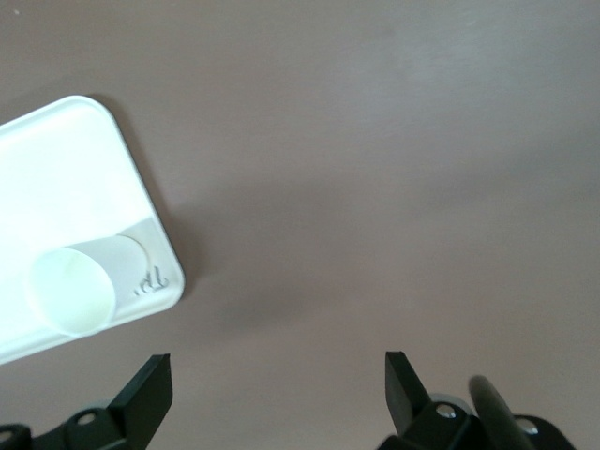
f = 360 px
Q1. Estimate the distance from the camera to the surface at (x=517, y=62). Report lengths in inches.
A1. 12.1

Q2. Estimate the distance from the camera to the surface at (x=268, y=321). Report lengths in inches.
A2. 14.8

Q3. Estimate the distance from the camera to the surface at (x=328, y=184). Report lengths in inches.
A3. 13.4

